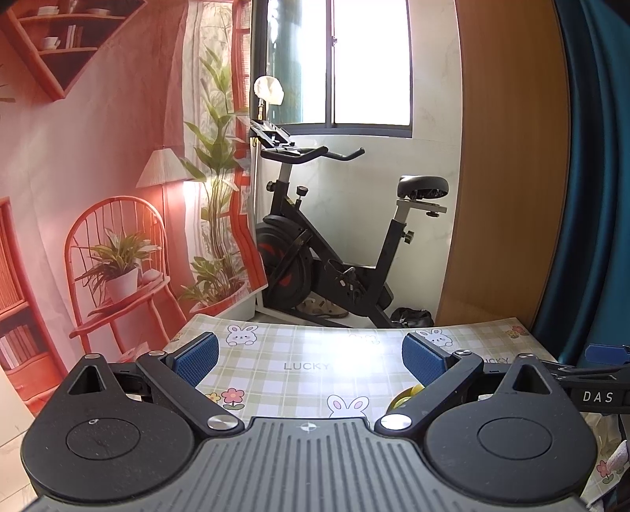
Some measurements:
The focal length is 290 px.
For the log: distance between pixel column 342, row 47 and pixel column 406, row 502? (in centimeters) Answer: About 183.5 cm
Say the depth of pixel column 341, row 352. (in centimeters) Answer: About 61.1 cm
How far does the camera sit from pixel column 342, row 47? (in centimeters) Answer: About 133.4 cm
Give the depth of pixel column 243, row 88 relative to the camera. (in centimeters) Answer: About 110.4 cm
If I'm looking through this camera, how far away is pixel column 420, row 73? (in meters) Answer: About 1.098 m
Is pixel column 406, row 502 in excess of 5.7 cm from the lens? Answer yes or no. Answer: No
